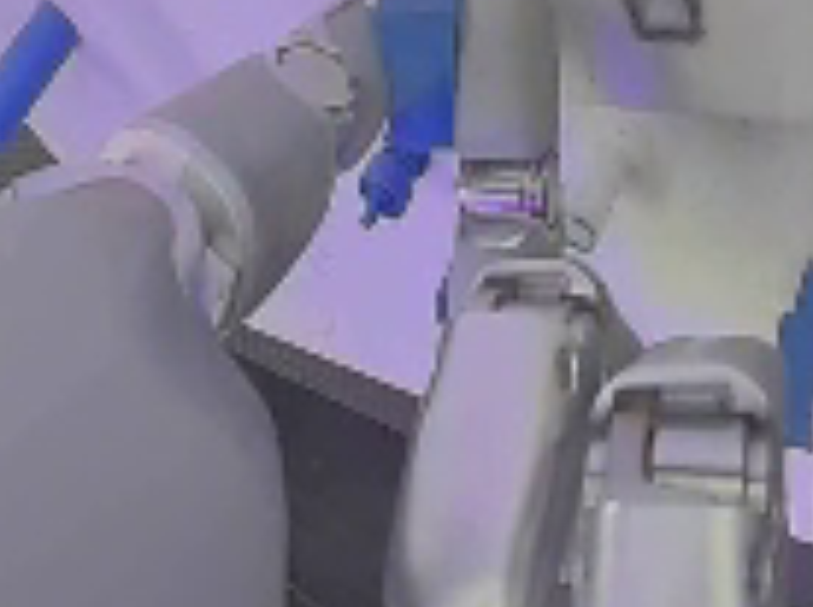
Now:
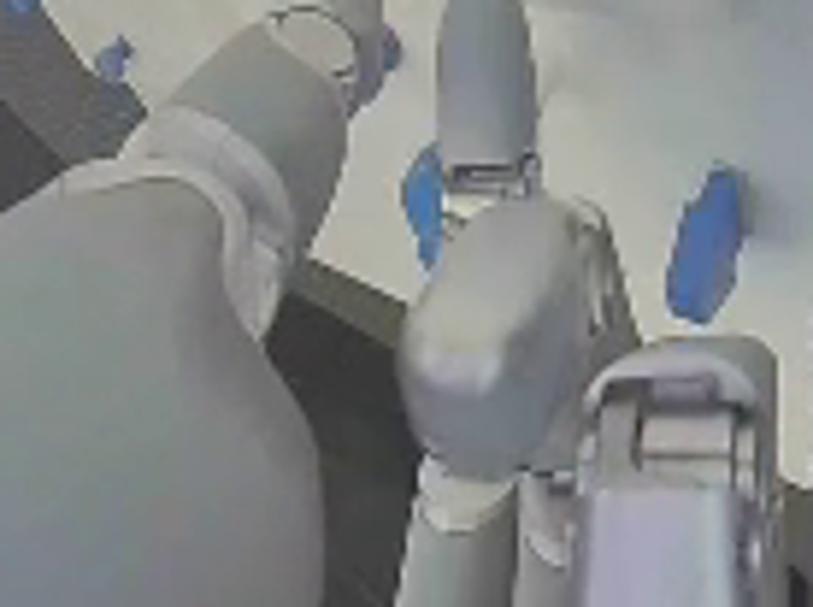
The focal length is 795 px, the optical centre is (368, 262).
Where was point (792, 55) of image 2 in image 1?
out of view
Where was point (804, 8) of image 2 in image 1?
out of view
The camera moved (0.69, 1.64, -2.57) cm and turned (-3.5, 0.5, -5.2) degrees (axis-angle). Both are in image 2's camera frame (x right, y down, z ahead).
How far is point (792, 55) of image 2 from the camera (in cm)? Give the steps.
Match in image 1: out of view, so can't triangulate
Estimated depth ≈ 13.4 cm
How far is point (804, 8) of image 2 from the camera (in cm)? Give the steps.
Match in image 1: out of view, so can't triangulate
Estimated depth ≈ 12.5 cm
